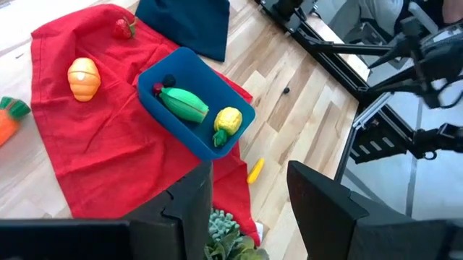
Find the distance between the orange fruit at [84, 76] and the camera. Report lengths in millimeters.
about 360 mm
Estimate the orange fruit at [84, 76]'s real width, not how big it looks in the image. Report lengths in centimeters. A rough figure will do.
about 4 cm
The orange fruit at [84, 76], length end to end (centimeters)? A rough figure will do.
about 7 cm
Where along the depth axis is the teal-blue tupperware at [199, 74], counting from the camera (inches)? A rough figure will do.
about 18 in
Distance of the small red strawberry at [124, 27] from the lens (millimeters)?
about 430 mm
